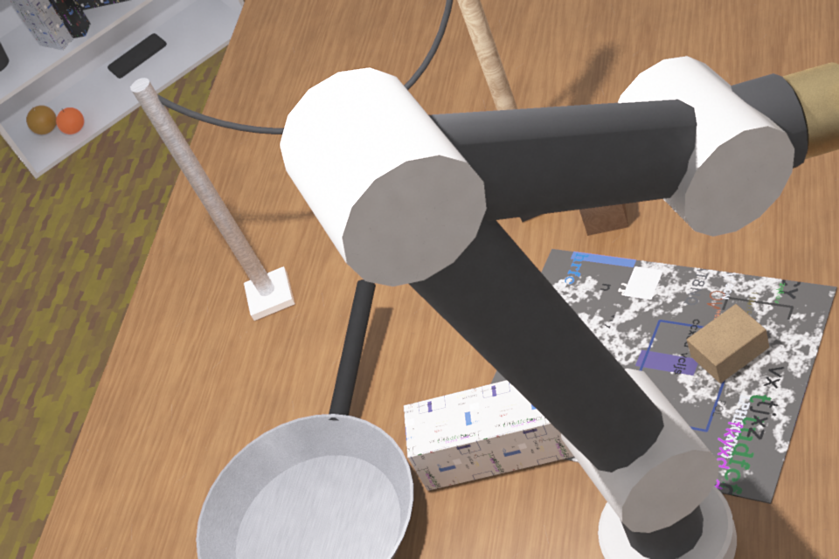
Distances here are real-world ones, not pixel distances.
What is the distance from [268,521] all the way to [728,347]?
52.1cm

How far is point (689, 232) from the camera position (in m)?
1.52

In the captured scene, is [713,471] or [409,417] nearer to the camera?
[713,471]

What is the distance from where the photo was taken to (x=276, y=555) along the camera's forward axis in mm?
1409

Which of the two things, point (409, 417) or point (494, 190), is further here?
point (409, 417)

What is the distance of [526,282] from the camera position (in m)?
0.93

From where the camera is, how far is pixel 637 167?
3.061ft

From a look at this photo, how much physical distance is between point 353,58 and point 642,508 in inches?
38.83

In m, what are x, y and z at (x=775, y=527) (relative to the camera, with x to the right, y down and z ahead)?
(0.336, 0.235, 1.261)

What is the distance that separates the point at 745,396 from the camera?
1359 mm

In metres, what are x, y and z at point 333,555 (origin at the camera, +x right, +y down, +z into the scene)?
(-0.089, 0.287, 1.387)

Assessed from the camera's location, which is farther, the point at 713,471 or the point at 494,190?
the point at 713,471

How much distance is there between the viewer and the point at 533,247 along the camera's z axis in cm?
158.0

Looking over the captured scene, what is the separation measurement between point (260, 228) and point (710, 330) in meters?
0.64

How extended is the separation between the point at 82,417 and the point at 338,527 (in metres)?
1.33

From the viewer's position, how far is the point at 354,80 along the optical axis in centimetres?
84.3

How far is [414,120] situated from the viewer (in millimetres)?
814

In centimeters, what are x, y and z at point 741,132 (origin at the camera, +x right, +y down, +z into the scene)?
(23.0, -10.5, 95.3)

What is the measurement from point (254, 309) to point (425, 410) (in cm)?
33.8

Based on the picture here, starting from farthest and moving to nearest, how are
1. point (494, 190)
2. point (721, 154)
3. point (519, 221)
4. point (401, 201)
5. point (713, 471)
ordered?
point (519, 221) → point (713, 471) → point (721, 154) → point (494, 190) → point (401, 201)

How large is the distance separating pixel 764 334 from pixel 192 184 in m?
0.64

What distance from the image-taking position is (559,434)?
134.4 centimetres

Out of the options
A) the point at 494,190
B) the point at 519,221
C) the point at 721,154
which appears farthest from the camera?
the point at 519,221
